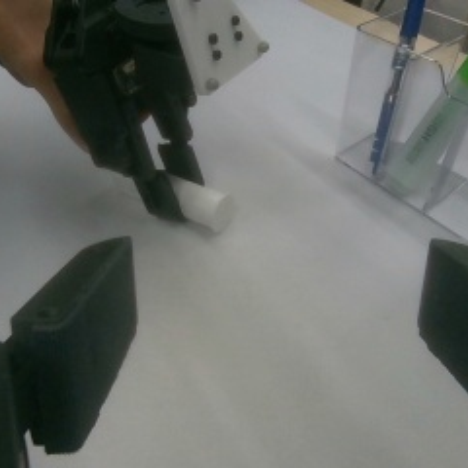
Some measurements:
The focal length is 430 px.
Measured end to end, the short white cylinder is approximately 1.5 inches.
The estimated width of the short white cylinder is 0.8 inches.
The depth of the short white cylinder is 10.6 inches.
